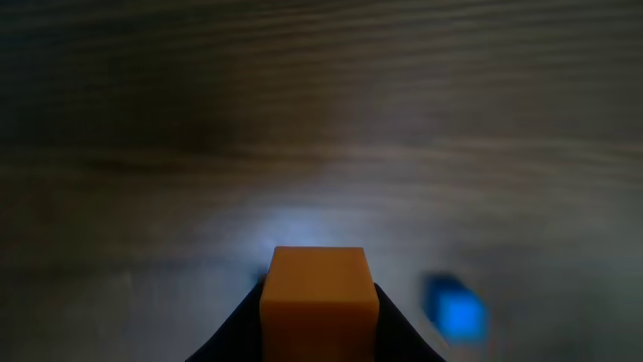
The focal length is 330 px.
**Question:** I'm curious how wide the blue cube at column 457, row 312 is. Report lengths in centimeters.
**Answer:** 3.5

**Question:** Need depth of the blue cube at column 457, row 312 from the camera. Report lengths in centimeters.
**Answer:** 21.3

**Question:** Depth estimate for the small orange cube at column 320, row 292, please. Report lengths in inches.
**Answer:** 2.8

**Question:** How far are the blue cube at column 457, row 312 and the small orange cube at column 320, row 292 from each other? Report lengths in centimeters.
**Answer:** 18.0

